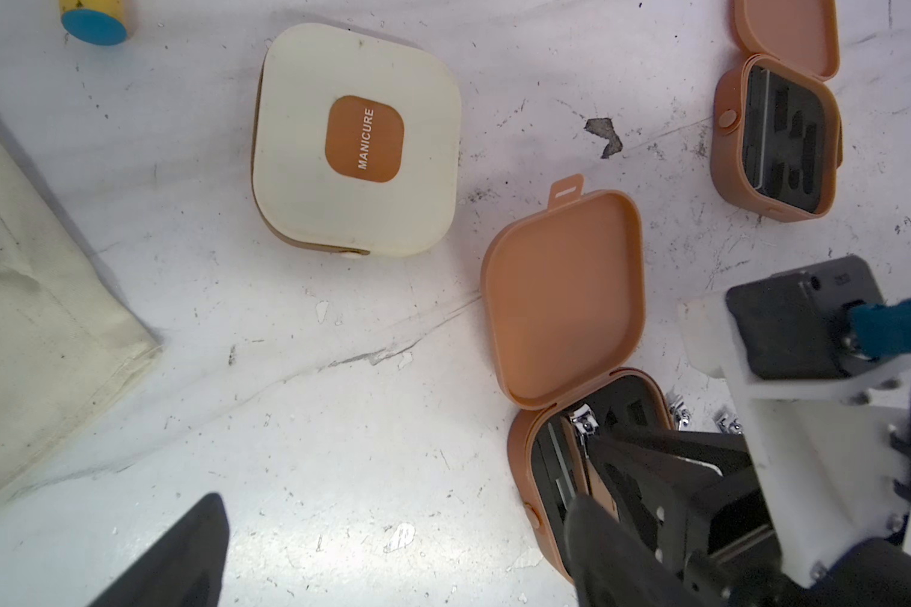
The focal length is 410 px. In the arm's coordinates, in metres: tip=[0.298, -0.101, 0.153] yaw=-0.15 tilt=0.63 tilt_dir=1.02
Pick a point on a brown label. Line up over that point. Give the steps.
Brown label: pixel (365, 124)
Going straight down, the gripper lands at: (337, 412)
Offset right in the image: about 0.010 m
Offset up in the image: about 0.143 m
Image right, in the arm's axes = (cos(yaw), sin(yaw)) = (cos(-0.15), sin(-0.15)) = (0.989, -0.149)
Image up, in the arm's axes = (-sin(yaw), cos(yaw)) = (0.149, 0.989)
Move = offset right * image right + offset up * image up = 0.010 * (0.989, -0.149) + 0.143 * (0.149, 0.989) = (0.031, 0.140) m
Goal = tip + move = (0.298, -0.101) + (0.031, 0.140) = (0.329, 0.039) m
Distance to move = sqrt(0.031^2 + 0.140^2) = 0.143 m
Already lined up (within 0.02 m)? 0.143 >= 0.02, so no
